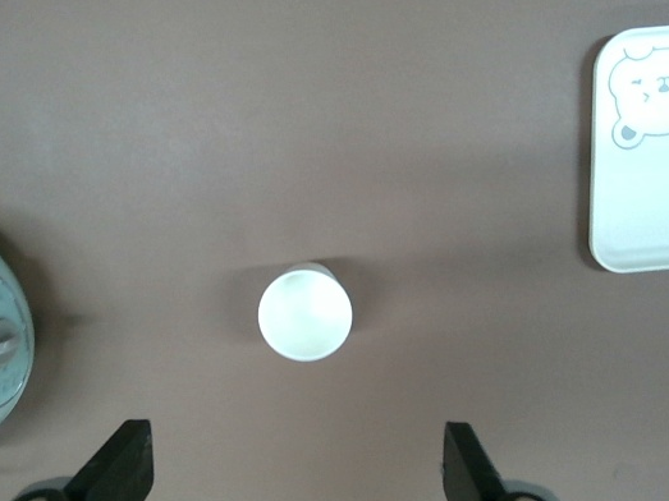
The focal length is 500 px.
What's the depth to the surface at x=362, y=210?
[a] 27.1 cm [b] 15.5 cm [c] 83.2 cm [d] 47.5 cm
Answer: d
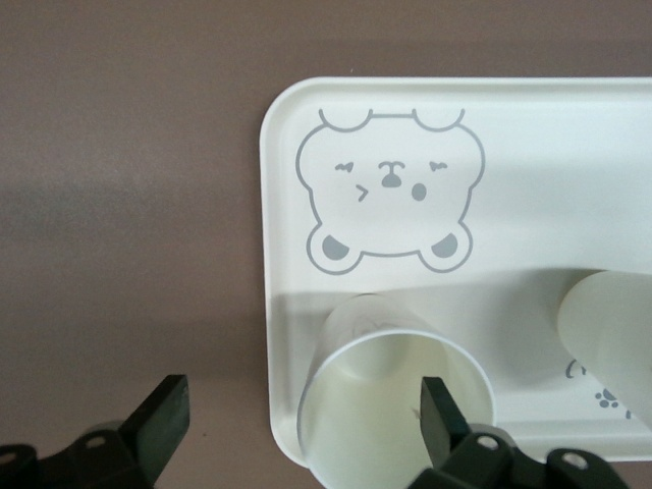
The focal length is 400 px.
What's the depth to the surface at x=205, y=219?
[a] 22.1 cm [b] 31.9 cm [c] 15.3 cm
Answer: a
